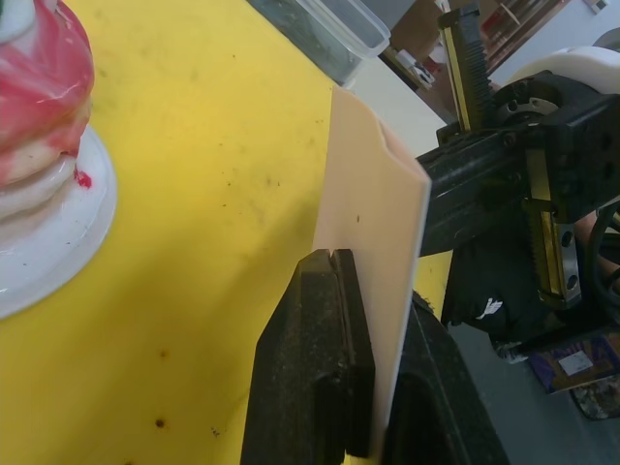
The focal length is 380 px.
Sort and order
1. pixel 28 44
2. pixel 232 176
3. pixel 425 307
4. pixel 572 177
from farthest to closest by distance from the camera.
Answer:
pixel 232 176 > pixel 572 177 > pixel 28 44 > pixel 425 307

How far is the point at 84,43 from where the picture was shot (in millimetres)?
125

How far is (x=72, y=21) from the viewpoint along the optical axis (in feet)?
0.408

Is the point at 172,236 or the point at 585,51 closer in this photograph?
the point at 585,51

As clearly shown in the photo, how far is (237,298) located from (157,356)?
0.045m

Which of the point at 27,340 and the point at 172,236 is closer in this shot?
the point at 27,340

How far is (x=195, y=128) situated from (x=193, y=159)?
0.087 ft

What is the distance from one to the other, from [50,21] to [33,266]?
7.7 cm

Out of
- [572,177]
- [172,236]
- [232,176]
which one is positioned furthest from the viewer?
[232,176]

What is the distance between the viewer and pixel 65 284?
0.456ft

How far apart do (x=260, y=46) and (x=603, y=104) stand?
11.26 inches

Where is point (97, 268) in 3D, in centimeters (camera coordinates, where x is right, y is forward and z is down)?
(-8.3, 14.9, 1.5)

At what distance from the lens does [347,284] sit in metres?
0.073

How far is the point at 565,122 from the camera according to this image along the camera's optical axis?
11.9 centimetres

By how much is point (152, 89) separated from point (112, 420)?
180 millimetres

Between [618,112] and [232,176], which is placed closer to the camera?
[618,112]

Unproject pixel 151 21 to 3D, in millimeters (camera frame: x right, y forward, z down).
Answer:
(-109, 263, -145)

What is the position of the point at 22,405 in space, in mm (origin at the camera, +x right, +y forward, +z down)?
(-85, 112, 52)

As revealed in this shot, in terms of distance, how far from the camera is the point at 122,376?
13.1cm

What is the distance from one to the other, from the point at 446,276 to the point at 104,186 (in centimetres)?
24.0

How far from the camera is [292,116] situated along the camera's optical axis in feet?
0.982

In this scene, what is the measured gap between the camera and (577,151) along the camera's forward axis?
0.121 meters

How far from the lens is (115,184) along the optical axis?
6.38 inches
